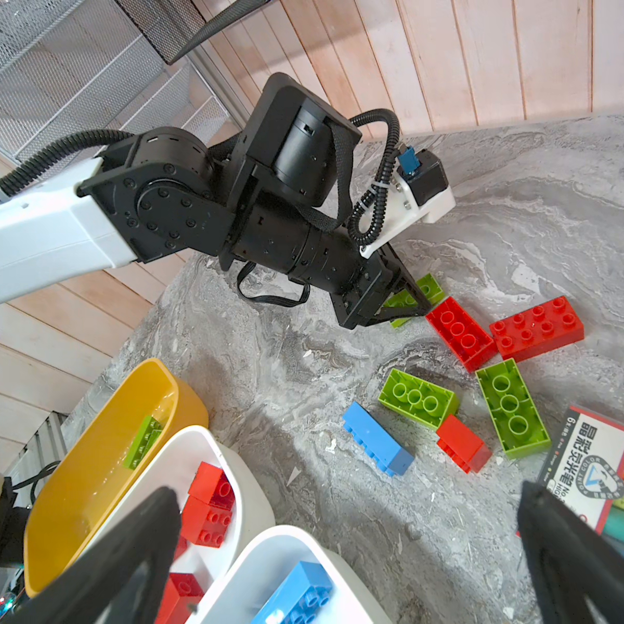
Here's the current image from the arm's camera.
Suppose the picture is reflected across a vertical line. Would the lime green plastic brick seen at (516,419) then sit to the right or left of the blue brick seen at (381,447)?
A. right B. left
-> B
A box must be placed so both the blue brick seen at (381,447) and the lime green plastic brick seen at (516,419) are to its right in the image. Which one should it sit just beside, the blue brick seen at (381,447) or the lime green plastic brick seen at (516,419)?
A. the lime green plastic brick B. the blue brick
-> B
